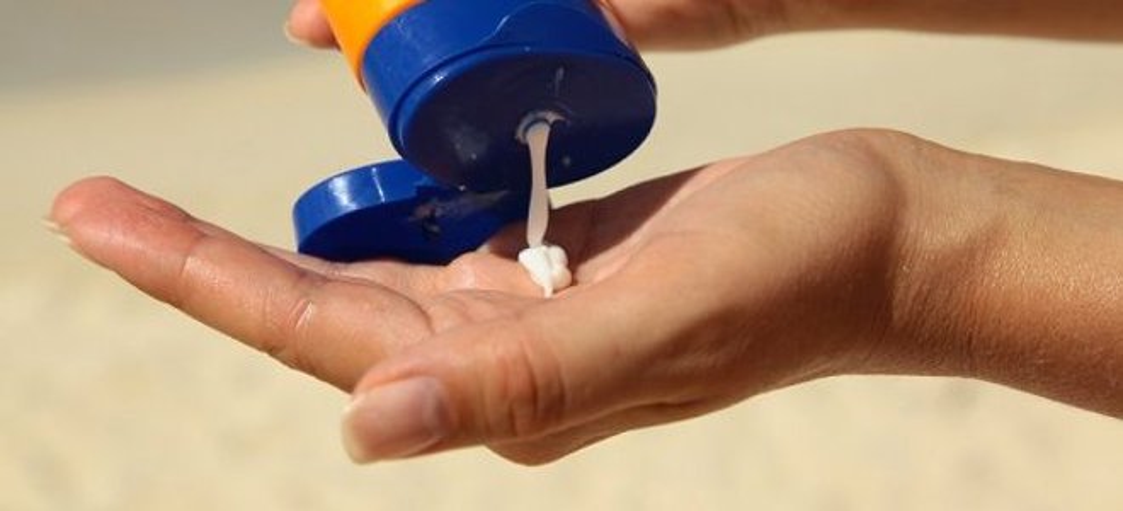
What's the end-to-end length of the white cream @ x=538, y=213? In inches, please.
1.4 inches
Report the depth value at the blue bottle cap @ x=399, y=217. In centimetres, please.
54.2 centimetres
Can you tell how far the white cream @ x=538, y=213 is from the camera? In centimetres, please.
52.9 centimetres
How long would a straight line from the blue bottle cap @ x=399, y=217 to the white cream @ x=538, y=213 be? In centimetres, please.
3.2 centimetres
